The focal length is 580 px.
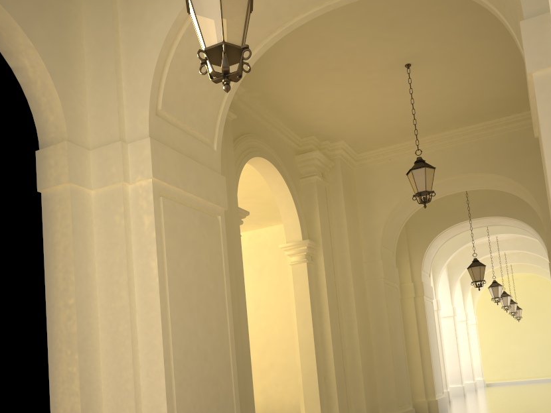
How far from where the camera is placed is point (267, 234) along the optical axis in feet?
66.4

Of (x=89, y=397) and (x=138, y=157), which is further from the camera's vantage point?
(x=138, y=157)

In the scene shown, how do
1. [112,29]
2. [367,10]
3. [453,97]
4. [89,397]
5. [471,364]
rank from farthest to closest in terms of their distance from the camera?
[471,364]
[453,97]
[367,10]
[112,29]
[89,397]

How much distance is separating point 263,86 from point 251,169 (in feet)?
14.0

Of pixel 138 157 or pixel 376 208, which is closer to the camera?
pixel 138 157

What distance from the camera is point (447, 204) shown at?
17704 mm

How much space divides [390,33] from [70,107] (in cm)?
535

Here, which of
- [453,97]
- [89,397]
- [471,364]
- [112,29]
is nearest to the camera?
[89,397]

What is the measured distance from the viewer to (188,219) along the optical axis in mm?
6514

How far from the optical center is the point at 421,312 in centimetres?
1725

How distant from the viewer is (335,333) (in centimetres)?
1208

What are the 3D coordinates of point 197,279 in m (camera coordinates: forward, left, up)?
(6.40, 0.86, -0.80)

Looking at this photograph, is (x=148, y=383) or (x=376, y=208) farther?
(x=376, y=208)

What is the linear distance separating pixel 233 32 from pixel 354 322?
31.1 feet

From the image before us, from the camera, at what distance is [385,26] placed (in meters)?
9.40

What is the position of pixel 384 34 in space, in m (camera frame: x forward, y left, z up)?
(9.60, -1.70, 2.62)

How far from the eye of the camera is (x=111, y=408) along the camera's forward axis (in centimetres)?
557

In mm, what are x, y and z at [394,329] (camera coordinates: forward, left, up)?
(13589, -2855, -2914)

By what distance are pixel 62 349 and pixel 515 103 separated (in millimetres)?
10281

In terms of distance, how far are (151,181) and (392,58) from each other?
5741mm

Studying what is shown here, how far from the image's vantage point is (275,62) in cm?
1011

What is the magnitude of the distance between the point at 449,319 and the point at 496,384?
8800 millimetres

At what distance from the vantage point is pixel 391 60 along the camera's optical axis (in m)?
10.3
